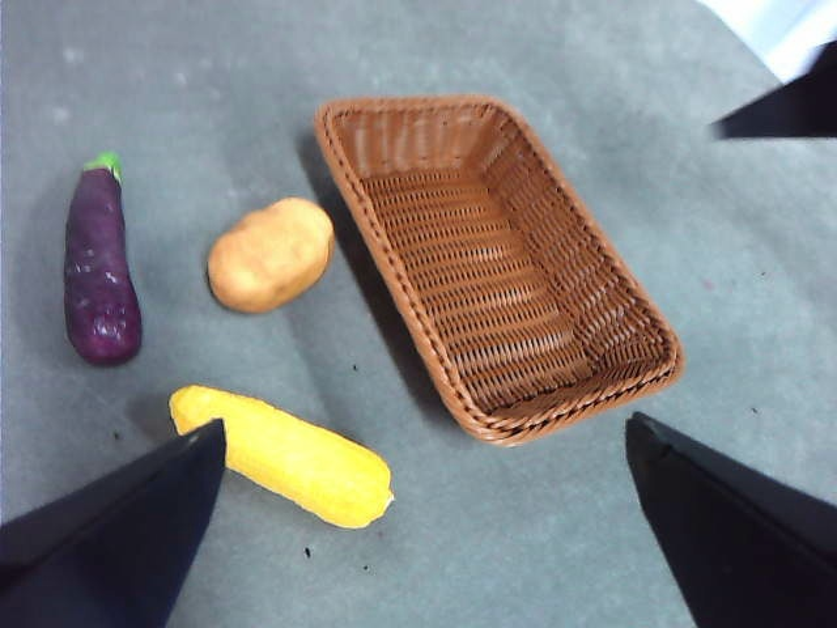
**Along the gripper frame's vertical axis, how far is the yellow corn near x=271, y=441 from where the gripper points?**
down 10.7 centimetres

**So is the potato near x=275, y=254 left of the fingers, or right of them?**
left

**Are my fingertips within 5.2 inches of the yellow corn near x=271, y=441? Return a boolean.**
false

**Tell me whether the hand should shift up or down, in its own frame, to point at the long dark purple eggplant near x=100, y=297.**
down

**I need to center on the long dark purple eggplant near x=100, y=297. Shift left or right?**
left

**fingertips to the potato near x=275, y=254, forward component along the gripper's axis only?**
roughly 25.1 centimetres

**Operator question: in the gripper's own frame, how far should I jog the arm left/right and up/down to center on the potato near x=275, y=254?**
left 9.7 centimetres; down 2.4 centimetres

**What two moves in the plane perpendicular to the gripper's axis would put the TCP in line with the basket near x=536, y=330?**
right 8.7 centimetres; down 10.5 centimetres

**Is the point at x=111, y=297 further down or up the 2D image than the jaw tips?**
up

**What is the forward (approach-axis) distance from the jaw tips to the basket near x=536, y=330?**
roughly 32.5 centimetres

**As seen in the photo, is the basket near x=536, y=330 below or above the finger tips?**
above

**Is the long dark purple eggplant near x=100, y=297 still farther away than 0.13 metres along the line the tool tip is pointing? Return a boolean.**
true

